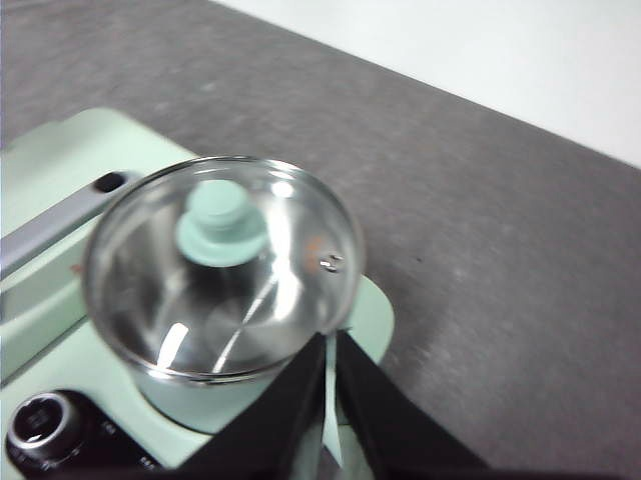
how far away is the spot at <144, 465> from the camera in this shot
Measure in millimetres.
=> 268 mm
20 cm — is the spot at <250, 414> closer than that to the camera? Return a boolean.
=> true
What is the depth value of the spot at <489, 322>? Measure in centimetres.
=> 40.9 cm
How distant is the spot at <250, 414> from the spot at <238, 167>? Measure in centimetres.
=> 24.6 cm
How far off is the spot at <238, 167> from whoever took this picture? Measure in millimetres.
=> 308 mm
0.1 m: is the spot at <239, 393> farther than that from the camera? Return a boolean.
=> true
